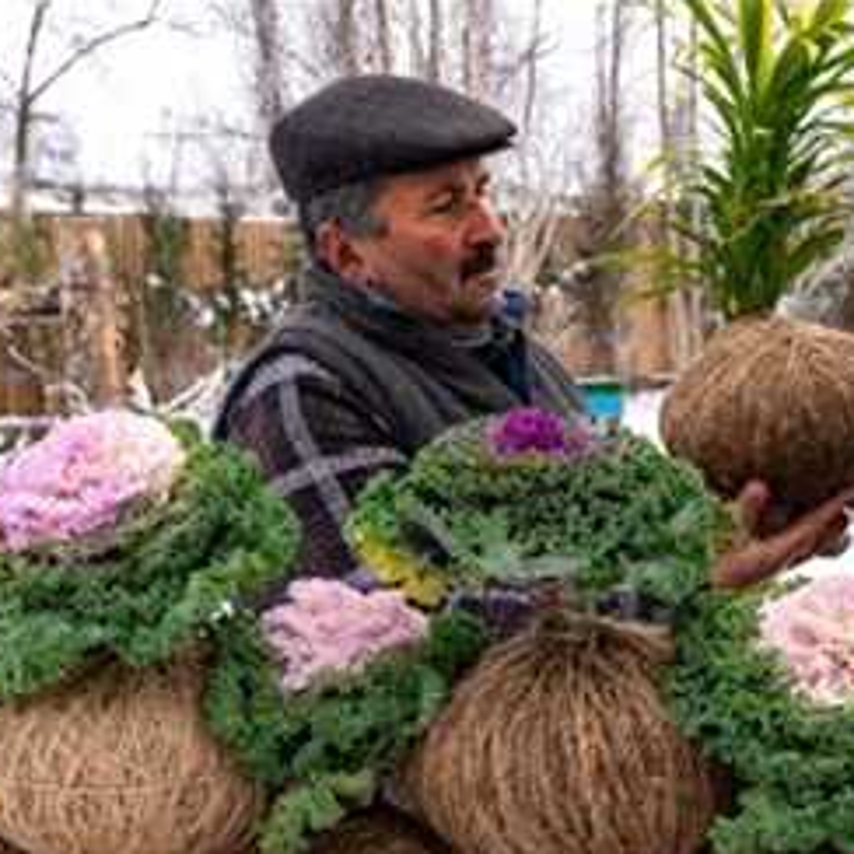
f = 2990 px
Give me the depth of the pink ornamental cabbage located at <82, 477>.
About 2.25 m
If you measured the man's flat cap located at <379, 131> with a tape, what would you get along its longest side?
About 0.22 m
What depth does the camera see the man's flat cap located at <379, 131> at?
About 2.82 m
